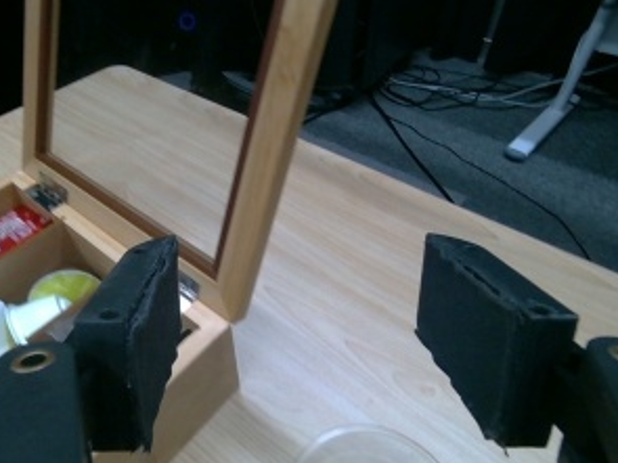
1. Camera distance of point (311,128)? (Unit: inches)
67.9 inches
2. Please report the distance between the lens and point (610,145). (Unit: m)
1.690 metres
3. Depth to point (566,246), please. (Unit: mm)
1334 millimetres
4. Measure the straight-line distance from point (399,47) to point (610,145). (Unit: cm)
83.1 centimetres
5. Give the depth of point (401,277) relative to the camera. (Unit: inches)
14.7 inches
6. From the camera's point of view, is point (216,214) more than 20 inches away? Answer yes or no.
No
